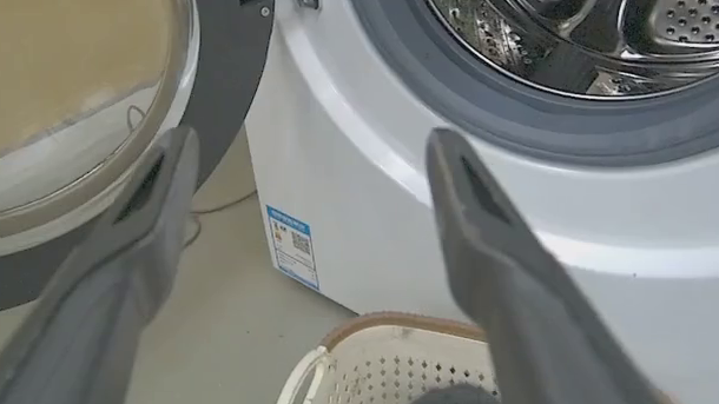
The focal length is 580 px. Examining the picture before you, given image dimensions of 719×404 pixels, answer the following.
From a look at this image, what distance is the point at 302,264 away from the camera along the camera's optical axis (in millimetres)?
734

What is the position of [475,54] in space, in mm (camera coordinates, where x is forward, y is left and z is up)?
(524, -106, 134)

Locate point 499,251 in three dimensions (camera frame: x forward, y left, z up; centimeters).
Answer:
(8.5, -1.9, -0.7)

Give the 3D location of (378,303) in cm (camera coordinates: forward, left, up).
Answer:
(67.7, -2.1, -11.1)

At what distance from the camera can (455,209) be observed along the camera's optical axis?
94mm

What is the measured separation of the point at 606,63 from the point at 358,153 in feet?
1.326

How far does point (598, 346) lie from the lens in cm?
7.5

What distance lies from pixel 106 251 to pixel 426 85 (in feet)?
1.421

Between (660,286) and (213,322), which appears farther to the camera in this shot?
(213,322)

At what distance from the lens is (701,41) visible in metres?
0.692

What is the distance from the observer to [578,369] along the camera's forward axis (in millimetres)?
72

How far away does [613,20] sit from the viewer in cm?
73.5

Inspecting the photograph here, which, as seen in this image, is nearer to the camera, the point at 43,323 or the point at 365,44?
the point at 43,323

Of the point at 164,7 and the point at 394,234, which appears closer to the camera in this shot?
the point at 164,7

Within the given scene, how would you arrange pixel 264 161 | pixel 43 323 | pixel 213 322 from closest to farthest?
pixel 43 323 < pixel 264 161 < pixel 213 322

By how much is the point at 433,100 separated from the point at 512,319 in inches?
16.84

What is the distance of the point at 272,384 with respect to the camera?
69.0 centimetres

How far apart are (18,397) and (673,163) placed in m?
0.429

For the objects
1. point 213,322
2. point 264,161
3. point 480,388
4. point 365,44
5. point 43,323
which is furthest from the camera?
point 213,322

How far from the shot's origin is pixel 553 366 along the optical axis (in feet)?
0.240

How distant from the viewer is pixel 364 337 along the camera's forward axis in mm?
562

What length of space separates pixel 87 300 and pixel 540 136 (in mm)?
421

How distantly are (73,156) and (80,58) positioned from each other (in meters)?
0.071
